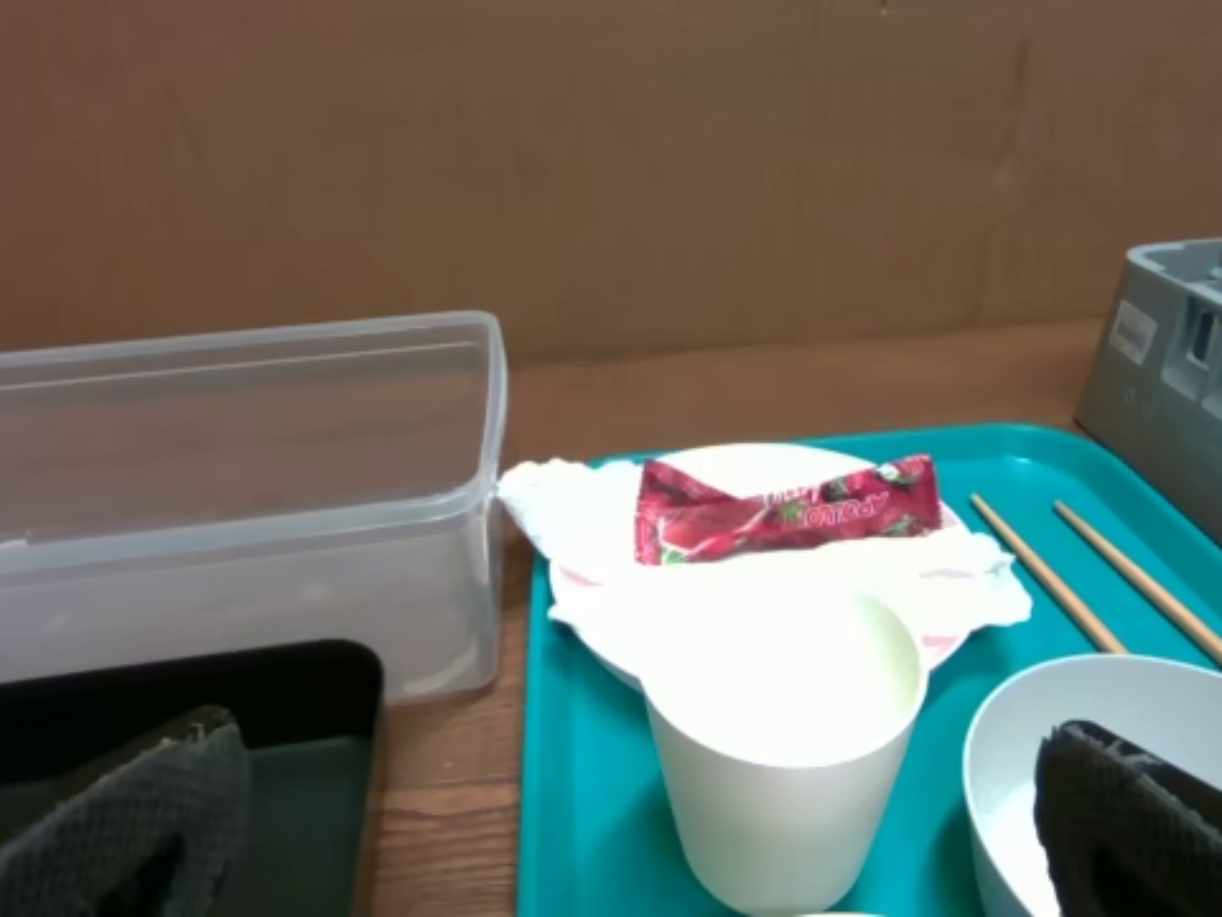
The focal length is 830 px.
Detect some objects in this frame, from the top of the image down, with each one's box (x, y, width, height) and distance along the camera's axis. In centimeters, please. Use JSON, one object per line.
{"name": "white plate", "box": [550, 443, 479, 245], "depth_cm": 42.7}
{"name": "red snack bar", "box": [634, 456, 308, 109], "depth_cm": 37.6}
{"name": "white napkin", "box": [496, 458, 535, 230], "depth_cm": 34.8}
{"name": "white cup", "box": [642, 581, 285, 333], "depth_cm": 25.4}

